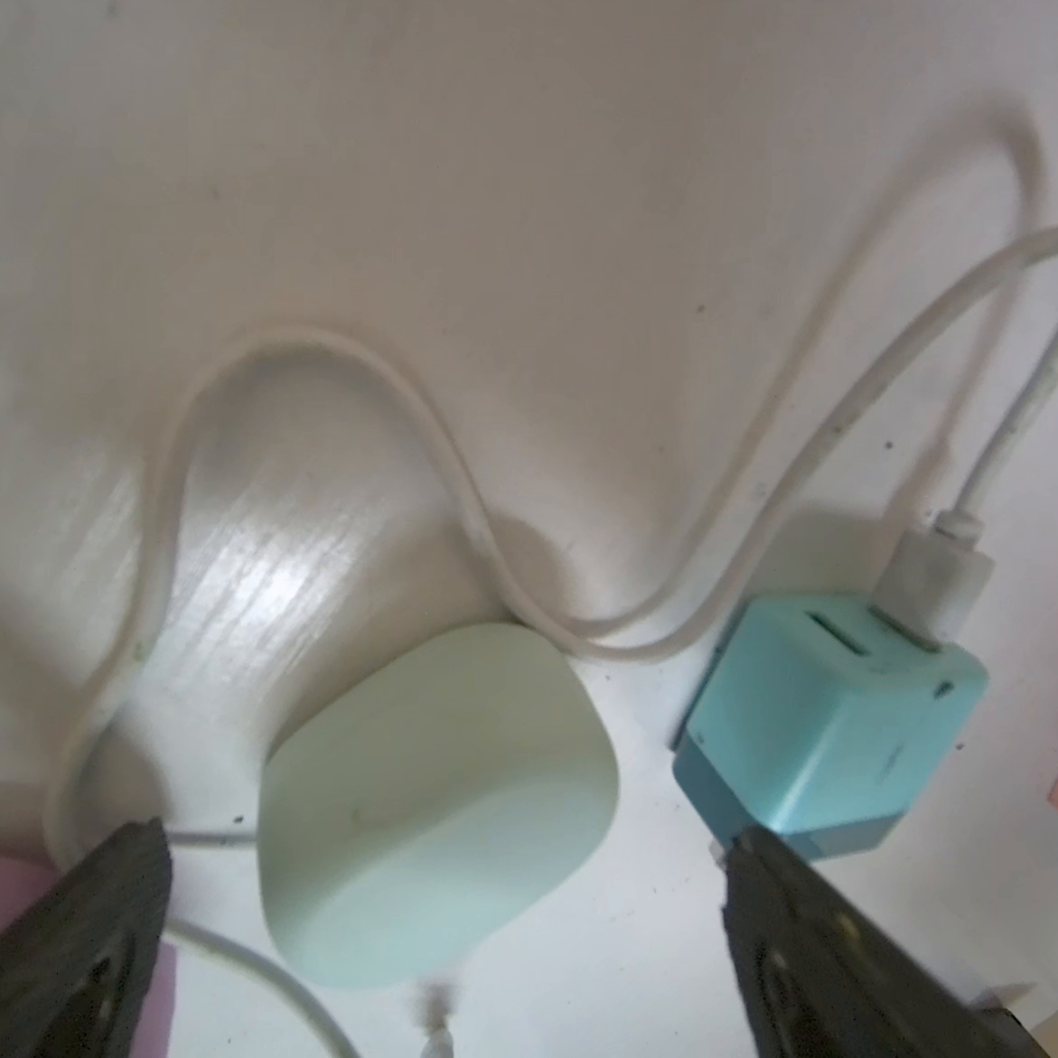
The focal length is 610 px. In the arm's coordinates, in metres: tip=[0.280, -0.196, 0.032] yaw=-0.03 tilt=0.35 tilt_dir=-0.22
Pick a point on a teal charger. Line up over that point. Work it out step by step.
Teal charger: pixel (830, 709)
Spot straight below the gripper: (445, 855)
Error right in the picture ≈ 0.066 m
Error up in the picture ≈ 0.014 m
Picture right, in the arm's axes = (cos(yaw), sin(yaw)) = (cos(-0.03), sin(-0.03)) = (1.000, -0.030)
Picture up, in the arm's axes = (-sin(yaw), cos(yaw)) = (0.030, 1.000)
Move = error right × picture right + error up × picture up = 0.066 × (1.000, -0.030) + 0.014 × (0.030, 1.000) = (0.066, 0.012) m
Goal = tip + move = (0.280, -0.196) + (0.066, 0.012) = (0.346, -0.184) m
Length of the move = √(0.066² + 0.012²) = 0.067 m
Lined up before moving (within 0.02 m)? 0.067 ≥ 0.02, so no
